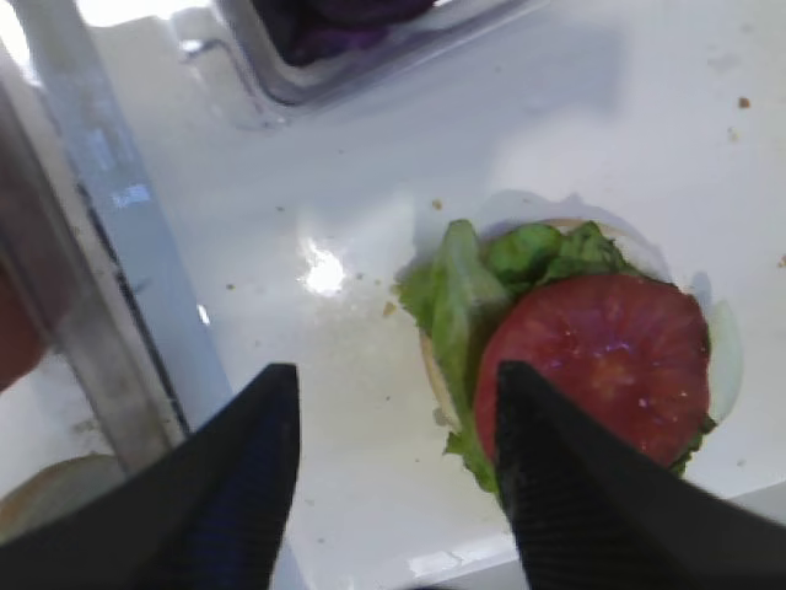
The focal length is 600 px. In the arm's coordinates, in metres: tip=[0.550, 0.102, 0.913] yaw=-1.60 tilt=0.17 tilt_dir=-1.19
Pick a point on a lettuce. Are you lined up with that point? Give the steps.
Lettuce: pixel (459, 301)
Spot straight below the gripper: (356, 281)
Gap right in the image ≈ 0.027 m
Gap up in the image ≈ 0.003 m
Image right, in the arm's axes = (cos(yaw), sin(yaw)) = (cos(-1.60), sin(-1.60)) = (-0.029, -1.000)
Image up, in the arm's axes = (-sin(yaw), cos(yaw)) = (1.000, -0.029)
Move = gap right · image right + gap up · image up = 0.027 · (-0.029, -1.000) + 0.003 · (1.000, -0.029) = (0.002, -0.027) m
Target = tip + move = (0.550, 0.102) + (0.002, -0.027) = (0.552, 0.075) m
Length of the move = √(0.002² + (-0.027)²) = 0.027 m
Lined up (within 0.02 m)? 0.027 ≥ 0.02, so no
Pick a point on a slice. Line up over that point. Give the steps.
Slice: pixel (595, 364)
Spot straight below the gripper: (356, 281)
Gap right in the image ≈ 0.063 m
Gap up in the image ≈ -0.015 m
Image right, in the arm's axes = (cos(yaw), sin(yaw)) = (cos(-1.60), sin(-1.60)) = (-0.029, -1.000)
Image up, in the arm's axes = (-sin(yaw), cos(yaw)) = (1.000, -0.029)
Move = gap right · image right + gap up · image up = 0.063 · (-0.029, -1.000) + (-0.015) · (1.000, -0.029) = (-0.017, -0.063) m
Target = tip + move = (0.550, 0.102) + (-0.017, -0.063) = (0.533, 0.039) m
Length of the move = √((-0.017)² + (-0.063)²) = 0.065 m
Already lined up (within 0.02 m)? 0.065 ≥ 0.02, so no
